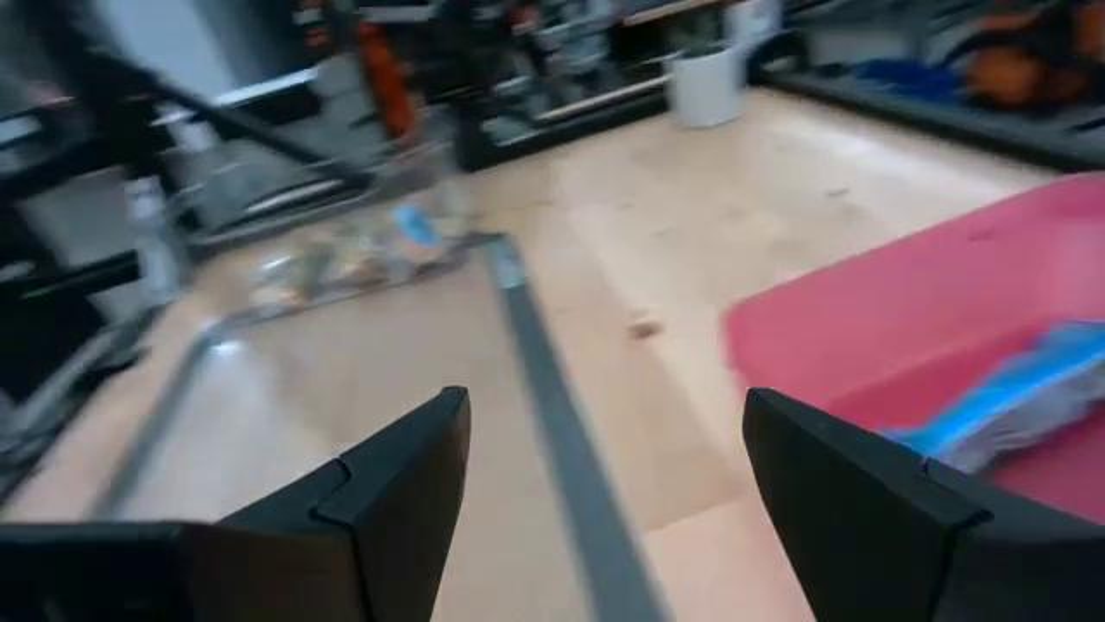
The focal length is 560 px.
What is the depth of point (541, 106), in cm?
71.3
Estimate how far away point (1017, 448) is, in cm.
20.7
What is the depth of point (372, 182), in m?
0.688
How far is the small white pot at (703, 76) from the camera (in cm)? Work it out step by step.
Physical size ≈ 8.1 cm
Opposite edges: (667, 94), (742, 84)
Apparent size = √((742 − 667)² + (94 − 84)²) = 76 px
Depth = focal length × physical size ÷ apparent size = 560 × 8.1 ÷ 76 = 59.7 cm
